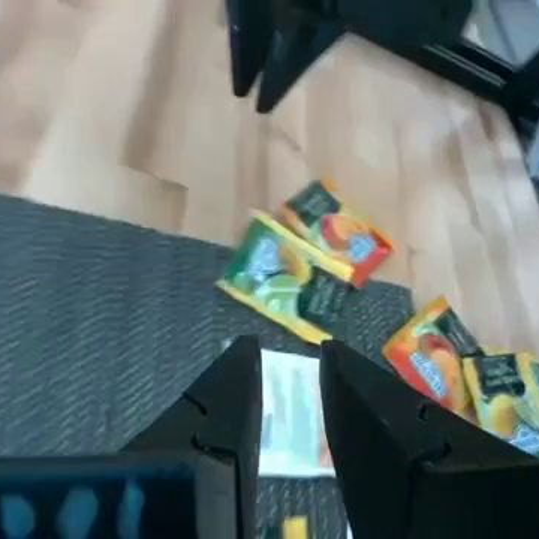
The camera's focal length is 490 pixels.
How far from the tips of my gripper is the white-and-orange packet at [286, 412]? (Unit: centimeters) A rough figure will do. Around 15 centimeters to the white-and-orange packet at [286, 412].
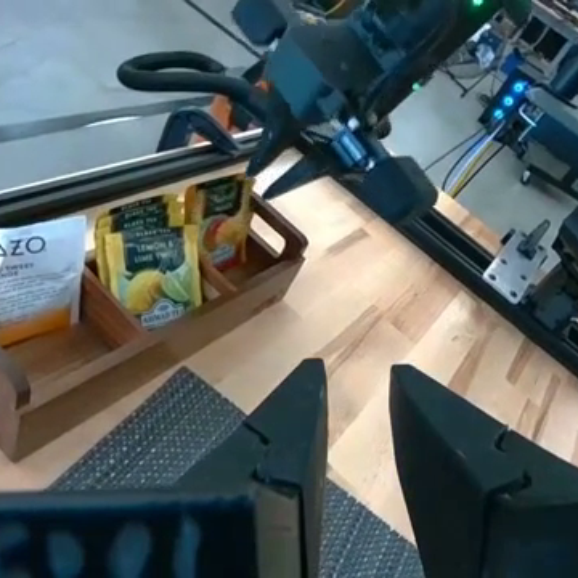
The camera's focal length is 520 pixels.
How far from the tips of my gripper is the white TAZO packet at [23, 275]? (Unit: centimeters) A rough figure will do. Around 24 centimeters to the white TAZO packet at [23, 275].
